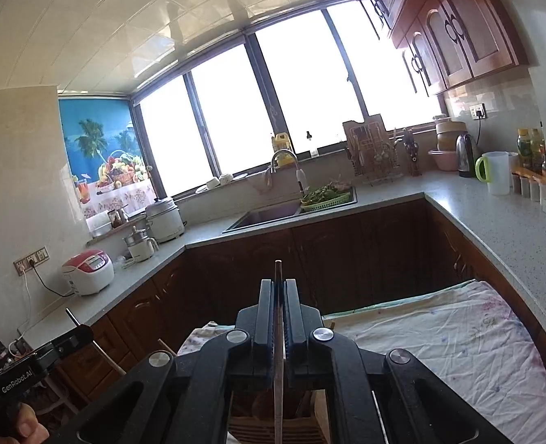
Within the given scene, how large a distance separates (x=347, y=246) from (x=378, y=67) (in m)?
1.38

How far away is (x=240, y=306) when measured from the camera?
157.1 centimetres

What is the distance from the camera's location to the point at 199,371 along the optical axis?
6.3 centimetres

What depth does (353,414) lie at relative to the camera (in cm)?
4.7

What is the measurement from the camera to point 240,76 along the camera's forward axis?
183.7 centimetres

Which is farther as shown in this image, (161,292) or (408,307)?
(161,292)

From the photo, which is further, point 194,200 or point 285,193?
point 194,200

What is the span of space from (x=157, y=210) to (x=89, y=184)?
62.8 centimetres

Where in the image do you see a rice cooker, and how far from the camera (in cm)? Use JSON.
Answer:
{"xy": [89, 272], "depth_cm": 102.1}

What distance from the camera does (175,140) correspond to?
2.16 metres

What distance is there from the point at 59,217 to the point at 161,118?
1.39 m

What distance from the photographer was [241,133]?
1997 millimetres

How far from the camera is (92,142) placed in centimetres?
160.6

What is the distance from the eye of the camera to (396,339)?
1.371 ft

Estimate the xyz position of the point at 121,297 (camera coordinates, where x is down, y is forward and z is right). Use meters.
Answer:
(0.362, 1.015, -0.733)

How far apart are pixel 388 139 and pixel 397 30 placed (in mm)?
697

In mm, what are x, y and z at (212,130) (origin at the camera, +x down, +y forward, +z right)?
(-803, 2058, -531)

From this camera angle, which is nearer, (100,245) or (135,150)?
(100,245)
